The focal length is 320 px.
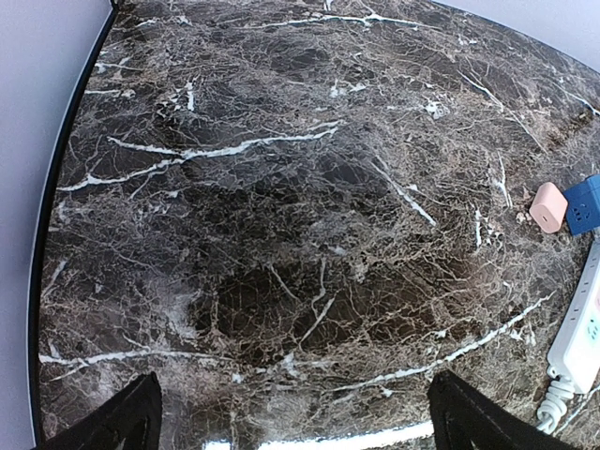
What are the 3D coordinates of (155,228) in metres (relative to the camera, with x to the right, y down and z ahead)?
(-0.116, 0.002, 0.258)

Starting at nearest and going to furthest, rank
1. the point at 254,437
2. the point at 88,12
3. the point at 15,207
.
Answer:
1. the point at 254,437
2. the point at 15,207
3. the point at 88,12

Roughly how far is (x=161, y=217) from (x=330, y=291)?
0.509 feet

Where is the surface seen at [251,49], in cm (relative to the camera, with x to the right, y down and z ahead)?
(-4.5, -19.9, 32.4)

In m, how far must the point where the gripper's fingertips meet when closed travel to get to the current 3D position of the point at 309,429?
0.172

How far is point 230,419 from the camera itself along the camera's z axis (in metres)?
0.220

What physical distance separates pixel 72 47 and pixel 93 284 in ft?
1.039

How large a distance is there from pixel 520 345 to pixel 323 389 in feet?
0.699

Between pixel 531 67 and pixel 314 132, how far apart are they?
0.432m

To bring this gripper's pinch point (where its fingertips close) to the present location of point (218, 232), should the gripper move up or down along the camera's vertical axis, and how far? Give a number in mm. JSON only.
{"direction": "up", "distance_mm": 49}

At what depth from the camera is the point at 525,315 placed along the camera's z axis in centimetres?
26.9

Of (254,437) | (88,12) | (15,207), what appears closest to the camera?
(254,437)

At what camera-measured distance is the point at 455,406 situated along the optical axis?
0.075 meters

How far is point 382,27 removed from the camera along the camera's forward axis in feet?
1.182

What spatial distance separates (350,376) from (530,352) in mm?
207

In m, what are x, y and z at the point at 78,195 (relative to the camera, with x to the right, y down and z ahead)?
(-0.202, -0.029, 0.258)

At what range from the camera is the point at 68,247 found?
24.4cm

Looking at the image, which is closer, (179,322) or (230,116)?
(179,322)

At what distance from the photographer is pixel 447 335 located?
25.6cm

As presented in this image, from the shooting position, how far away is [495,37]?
40.0 cm

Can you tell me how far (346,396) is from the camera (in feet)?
0.770

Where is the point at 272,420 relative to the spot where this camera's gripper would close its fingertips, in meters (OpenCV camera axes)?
(-0.018, 0.100, 0.131)

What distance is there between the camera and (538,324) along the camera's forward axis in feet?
0.878

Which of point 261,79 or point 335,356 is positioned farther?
point 261,79

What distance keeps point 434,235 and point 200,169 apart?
22.4 centimetres

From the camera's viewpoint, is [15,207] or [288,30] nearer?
[15,207]

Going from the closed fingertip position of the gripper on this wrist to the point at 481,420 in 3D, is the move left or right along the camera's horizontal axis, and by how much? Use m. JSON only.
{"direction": "right", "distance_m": 0.046}
